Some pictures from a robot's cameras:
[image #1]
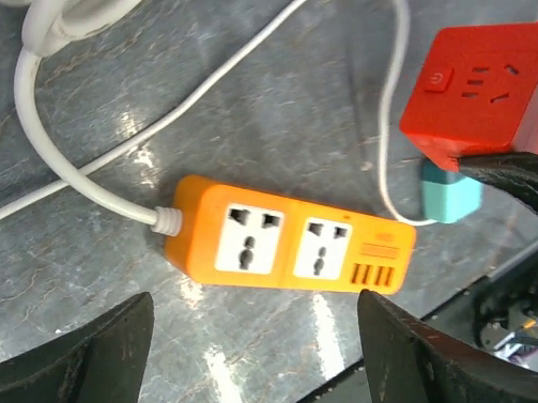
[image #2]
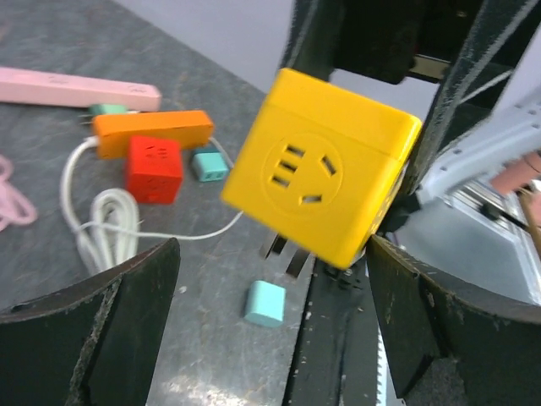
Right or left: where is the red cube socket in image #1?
Right.
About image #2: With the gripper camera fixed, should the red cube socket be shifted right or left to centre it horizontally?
Right.
